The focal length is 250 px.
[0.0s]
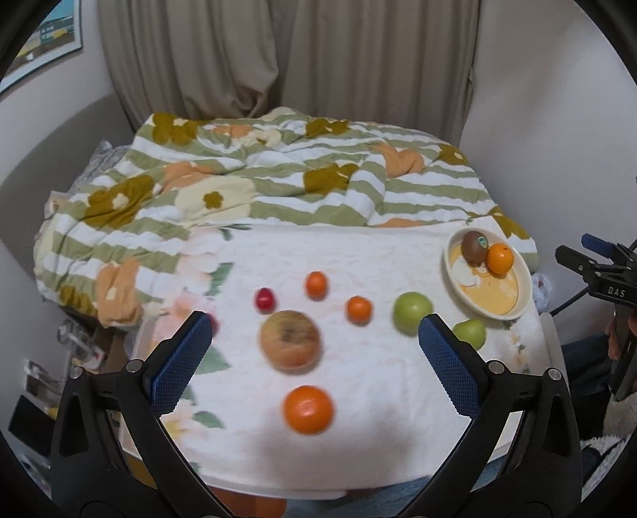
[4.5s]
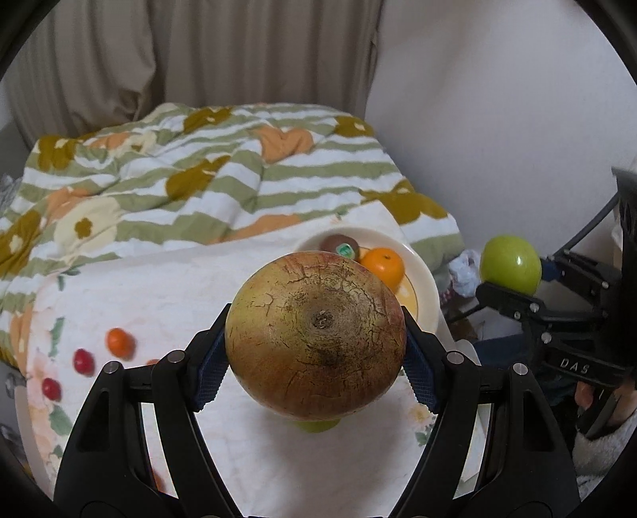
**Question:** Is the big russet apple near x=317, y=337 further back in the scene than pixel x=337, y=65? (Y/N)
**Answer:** N

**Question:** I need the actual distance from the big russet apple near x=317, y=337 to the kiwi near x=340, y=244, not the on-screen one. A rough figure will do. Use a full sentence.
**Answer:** The vector from the big russet apple near x=317, y=337 to the kiwi near x=340, y=244 has a length of 22 cm.

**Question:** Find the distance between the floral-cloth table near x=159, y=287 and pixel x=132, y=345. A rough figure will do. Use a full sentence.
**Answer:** The distance from the floral-cloth table near x=159, y=287 to pixel x=132, y=345 is 9 cm.

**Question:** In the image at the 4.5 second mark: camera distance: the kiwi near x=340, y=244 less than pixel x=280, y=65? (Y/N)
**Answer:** Y

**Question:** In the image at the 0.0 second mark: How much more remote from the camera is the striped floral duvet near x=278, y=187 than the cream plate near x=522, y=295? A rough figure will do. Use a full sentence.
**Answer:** The extra depth of the striped floral duvet near x=278, y=187 over the cream plate near x=522, y=295 is 46 cm.

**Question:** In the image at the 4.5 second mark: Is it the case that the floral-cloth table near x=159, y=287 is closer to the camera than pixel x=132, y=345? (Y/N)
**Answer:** N

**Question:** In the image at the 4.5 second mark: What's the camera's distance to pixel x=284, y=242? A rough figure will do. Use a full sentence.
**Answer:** The photo places pixel x=284, y=242 at a depth of 35 cm.

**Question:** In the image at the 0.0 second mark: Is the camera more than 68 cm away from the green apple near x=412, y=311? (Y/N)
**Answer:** N

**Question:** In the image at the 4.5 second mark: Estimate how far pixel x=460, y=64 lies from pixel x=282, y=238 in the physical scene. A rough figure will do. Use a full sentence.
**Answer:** Going straight from pixel x=282, y=238 to pixel x=460, y=64 covers 83 cm.

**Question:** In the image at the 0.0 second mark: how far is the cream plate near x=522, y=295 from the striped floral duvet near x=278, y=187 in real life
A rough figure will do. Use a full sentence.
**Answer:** Between the striped floral duvet near x=278, y=187 and the cream plate near x=522, y=295, the distance is 73 cm.

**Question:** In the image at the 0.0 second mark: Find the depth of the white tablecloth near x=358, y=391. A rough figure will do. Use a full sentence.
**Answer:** The white tablecloth near x=358, y=391 lies at roughly 26 cm from the camera.

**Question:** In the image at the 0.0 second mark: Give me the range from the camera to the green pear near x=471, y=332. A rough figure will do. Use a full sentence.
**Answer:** The green pear near x=471, y=332 lies at roughly 26 cm from the camera.

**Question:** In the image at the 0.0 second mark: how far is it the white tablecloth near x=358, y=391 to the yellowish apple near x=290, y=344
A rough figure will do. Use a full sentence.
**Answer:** The 3D distance between the white tablecloth near x=358, y=391 and the yellowish apple near x=290, y=344 comes to 11 cm.

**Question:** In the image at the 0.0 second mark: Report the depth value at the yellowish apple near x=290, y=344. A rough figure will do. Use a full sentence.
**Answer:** Seen from the camera, the yellowish apple near x=290, y=344 lies at a depth of 24 cm.

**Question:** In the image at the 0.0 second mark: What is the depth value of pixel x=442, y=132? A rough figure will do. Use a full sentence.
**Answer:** The depth of pixel x=442, y=132 is 132 cm.

